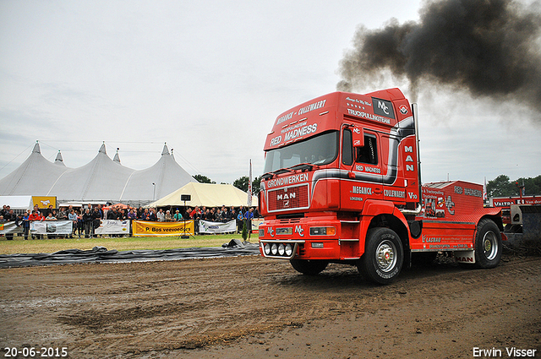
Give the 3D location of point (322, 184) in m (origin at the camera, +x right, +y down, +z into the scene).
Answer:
(0.87, 0.09, 6.18)

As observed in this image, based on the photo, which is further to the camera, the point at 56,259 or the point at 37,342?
the point at 56,259

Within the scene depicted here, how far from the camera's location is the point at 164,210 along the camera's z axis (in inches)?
1403

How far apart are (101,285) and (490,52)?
12493mm

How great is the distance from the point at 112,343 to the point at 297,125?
16.0 ft

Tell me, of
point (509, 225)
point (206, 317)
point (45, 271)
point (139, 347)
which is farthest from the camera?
point (509, 225)

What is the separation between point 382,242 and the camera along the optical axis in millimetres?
6480

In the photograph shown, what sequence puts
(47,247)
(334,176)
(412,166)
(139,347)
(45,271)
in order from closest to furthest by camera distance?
(139,347) → (334,176) → (412,166) → (45,271) → (47,247)

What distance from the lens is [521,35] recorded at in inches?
440

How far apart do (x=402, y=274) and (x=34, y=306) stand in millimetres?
6749

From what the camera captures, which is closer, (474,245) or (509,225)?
(474,245)

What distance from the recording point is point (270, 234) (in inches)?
273

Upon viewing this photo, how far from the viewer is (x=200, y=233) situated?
23797 mm

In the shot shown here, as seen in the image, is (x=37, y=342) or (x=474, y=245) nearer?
(x=37, y=342)

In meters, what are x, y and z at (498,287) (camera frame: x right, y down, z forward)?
(3.92, 1.86, 6.32)

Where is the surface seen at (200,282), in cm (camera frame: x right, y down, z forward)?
(-138, 205, 729)

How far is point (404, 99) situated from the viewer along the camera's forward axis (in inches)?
300

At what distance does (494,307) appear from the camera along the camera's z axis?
5027mm

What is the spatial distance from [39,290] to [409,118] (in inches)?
305

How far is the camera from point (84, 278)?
7844 millimetres

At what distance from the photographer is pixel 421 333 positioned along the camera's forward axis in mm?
4070

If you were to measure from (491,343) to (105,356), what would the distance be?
382 centimetres

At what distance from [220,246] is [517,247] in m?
10.4
